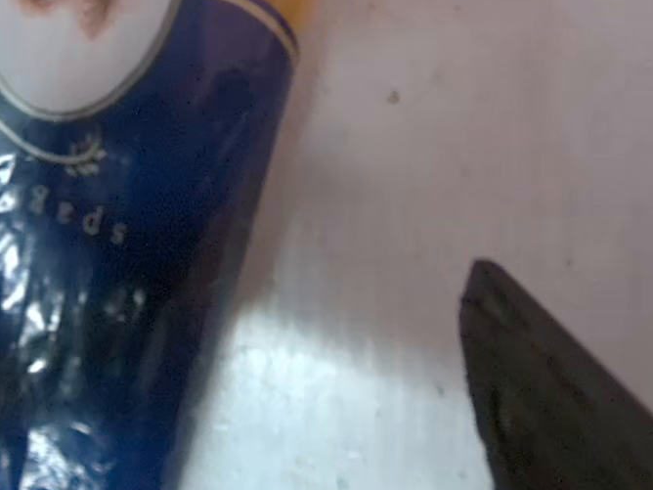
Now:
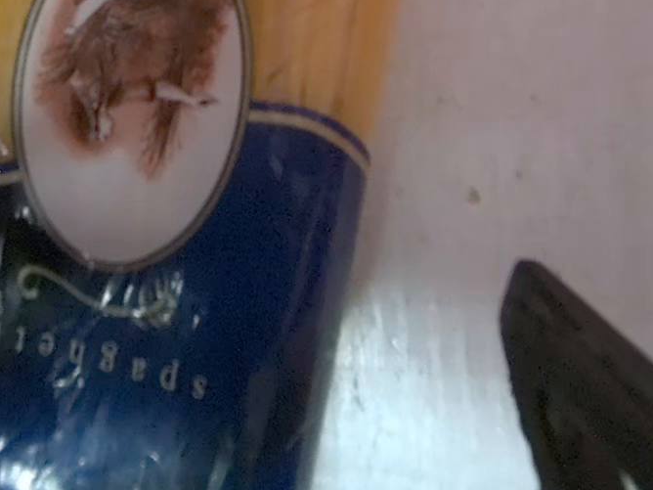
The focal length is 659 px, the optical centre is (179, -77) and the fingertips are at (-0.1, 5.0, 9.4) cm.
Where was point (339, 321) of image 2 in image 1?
[258, 194]
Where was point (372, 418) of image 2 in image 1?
[282, 296]
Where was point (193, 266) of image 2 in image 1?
[124, 120]
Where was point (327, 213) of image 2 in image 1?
[254, 88]
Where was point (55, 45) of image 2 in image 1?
out of view
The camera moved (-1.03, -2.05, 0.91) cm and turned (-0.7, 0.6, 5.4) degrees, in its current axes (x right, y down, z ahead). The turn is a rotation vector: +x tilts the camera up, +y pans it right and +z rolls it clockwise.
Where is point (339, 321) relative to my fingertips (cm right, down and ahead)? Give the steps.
Same point in image 1: (258, 194)
Lens distortion: small
With the camera's turn undone = (258, 194) rotated by (0.7, -0.6, -5.4) degrees = (275, 176)
Disparity in y = 176 - 321 = -145 px
Pixels from centre = 176 - (-77) = 253 px
Depth = (focal length * move down - pixels from centre * move ahead) / disparity = (659 * (-2.05) - 253 * 0.91) / (-145) = (-1350.95 - 230.23) / (-145) = -1581.18 / (-145) = 10.9 cm
Right of the camera ≈ 2.7 cm
Down from the camera ≈ 6.2 cm
From the fingertips = (right, down, depth) - fingertips = (2.7, 6.2, 10.9) - (-0.1, 5.0, 9.4) = (2.8, 1.2, 1.5) cm
Would the fingertips close on that exact spot? maybe
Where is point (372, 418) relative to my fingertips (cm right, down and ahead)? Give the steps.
Same point in image 1: (282, 296)
Lens distortion: small
With the camera's turn undone = (282, 296) rotated by (0.7, -0.6, -5.4) degrees = (308, 274)
Disparity in y = 274 - 418 = -144 px
Pixels from centre = 274 - (-77) = 351 px
Depth = (focal length * move down - pixels from centre * move ahead) / disparity = (659 * (-2.05) - 351 * 0.91) / (-144) = (-1350.95 - 319.41) / (-144) = -1670.36 / (-144) = 11.6 cm
Right of the camera ≈ 3.4 cm
Down from the camera ≈ 8.2 cm
From the fingertips = (right, down, depth) - fingertips = (3.4, 8.2, 11.6) - (-0.1, 5.0, 9.4) = (3.5, 3.2, 2.2) cm
Would the fingertips close on that exact spot? no
